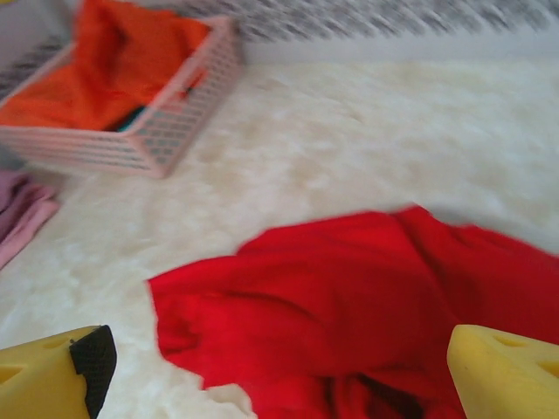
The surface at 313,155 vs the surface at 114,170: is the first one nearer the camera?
yes
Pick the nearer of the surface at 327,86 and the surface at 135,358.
The closer one is the surface at 135,358.
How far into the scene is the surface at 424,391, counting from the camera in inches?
7 inches, roughly.
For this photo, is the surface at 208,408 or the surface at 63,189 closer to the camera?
The surface at 208,408, I think.
